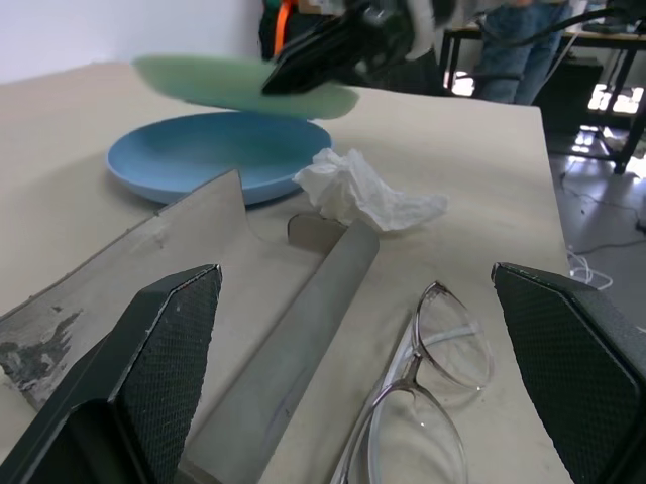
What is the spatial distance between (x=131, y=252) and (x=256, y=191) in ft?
0.394

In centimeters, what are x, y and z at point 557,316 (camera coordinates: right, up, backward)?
(4.4, -1.3, -7.4)

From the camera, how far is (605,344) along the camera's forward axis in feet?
0.207

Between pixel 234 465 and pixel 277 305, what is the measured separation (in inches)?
3.94

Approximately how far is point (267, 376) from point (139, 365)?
0.293 ft

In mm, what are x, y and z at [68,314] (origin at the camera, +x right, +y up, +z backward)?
(-94, -25, -145)

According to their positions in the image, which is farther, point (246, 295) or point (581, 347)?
point (246, 295)

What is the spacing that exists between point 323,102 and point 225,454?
238 millimetres

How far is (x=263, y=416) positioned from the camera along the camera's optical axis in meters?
0.139

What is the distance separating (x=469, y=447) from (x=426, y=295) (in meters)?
0.081

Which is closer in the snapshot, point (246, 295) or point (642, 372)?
point (642, 372)

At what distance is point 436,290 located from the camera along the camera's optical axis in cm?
21.6

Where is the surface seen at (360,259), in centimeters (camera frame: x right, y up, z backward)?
(2.1, -0.8, -22.3)

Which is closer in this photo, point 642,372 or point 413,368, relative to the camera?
point 642,372

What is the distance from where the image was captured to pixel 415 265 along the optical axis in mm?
243

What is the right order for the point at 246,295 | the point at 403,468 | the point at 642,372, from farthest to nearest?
the point at 246,295
the point at 403,468
the point at 642,372

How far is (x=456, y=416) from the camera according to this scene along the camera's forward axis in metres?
0.158

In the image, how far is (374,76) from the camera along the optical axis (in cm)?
26.5

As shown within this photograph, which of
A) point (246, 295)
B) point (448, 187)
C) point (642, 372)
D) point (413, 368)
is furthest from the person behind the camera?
point (448, 187)

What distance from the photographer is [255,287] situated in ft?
0.742

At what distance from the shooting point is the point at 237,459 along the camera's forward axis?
4.92 inches

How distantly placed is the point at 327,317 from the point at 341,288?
1.9cm

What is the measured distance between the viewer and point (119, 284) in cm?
16.7
